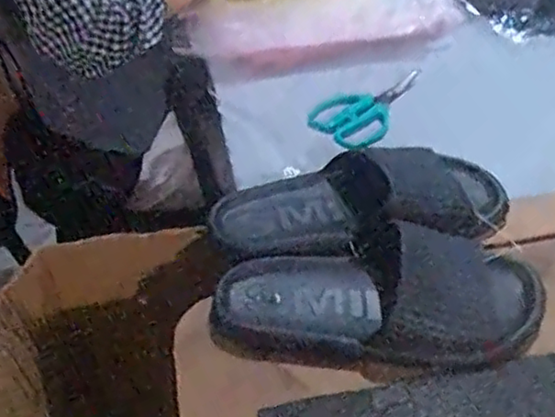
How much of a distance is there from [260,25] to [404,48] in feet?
0.603

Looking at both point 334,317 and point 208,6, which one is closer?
point 334,317

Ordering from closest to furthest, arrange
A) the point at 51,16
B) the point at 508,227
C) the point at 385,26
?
1. the point at 508,227
2. the point at 51,16
3. the point at 385,26

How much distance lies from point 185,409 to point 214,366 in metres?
0.042

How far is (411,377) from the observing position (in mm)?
540

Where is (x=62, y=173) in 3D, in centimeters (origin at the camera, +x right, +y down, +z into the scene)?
(-29.9, -4.9, 93.4)

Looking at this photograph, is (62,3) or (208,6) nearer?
(62,3)

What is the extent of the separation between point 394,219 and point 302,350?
0.140m

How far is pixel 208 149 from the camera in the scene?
93.5 centimetres

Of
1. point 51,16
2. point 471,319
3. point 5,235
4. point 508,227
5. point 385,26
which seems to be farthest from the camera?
point 5,235

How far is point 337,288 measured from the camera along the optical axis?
0.596 metres

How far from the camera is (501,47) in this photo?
34.40 inches

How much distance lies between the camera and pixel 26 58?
2.546 feet

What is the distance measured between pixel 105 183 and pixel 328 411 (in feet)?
1.792

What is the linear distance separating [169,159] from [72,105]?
159 millimetres

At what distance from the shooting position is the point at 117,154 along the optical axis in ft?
3.070

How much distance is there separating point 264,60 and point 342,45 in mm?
99

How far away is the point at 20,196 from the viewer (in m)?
0.920

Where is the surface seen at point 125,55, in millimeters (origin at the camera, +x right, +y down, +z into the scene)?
(-182, -183, 805)

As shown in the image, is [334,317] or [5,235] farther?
[5,235]

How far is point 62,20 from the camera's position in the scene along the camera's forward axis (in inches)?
28.78

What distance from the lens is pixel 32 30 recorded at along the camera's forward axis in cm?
77.5

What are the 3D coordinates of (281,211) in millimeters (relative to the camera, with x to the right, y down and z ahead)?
(4, 3, 666)
